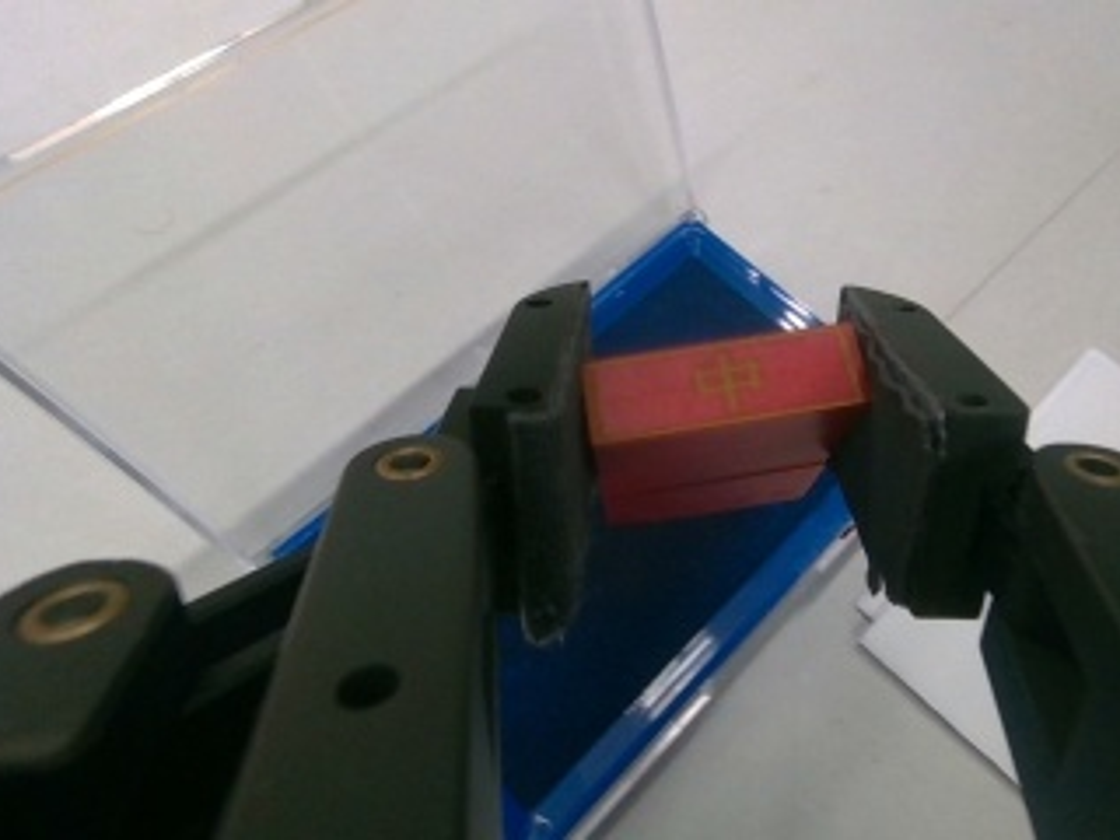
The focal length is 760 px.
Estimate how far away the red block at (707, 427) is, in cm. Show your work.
Physical size: about 3.4 cm
Edges: (591, 445), (861, 404)
Size in pixels = sqrt((861 - 591)^2 + (445 - 404)^2) = 273 px
Depth = focal length * physical size / size in pixels = 760 * 3.4 / 273 = 9.5 cm
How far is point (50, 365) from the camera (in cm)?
14.6
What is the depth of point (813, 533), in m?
0.17
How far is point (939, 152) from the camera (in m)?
0.24
